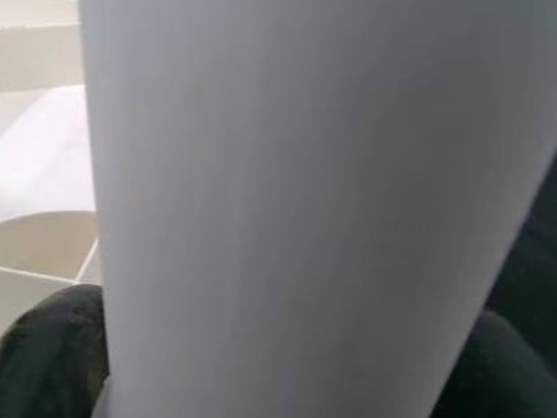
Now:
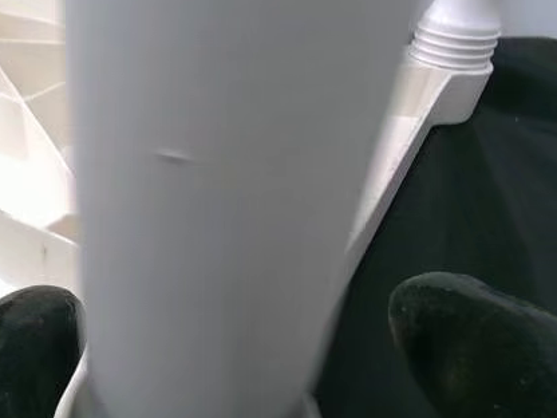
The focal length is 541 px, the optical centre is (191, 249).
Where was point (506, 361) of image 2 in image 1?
on the gripper
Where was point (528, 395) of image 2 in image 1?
on the gripper
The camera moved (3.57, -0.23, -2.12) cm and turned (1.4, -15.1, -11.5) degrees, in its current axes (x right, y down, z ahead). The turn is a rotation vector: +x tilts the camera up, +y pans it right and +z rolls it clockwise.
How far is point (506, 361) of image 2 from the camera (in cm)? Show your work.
Same point in image 1: it moves with the camera, so can't triangulate
Depth by eye ≈ 7.0 cm
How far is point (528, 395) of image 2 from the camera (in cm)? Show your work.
Same point in image 1: it moves with the camera, so can't triangulate
Depth by eye ≈ 6.5 cm
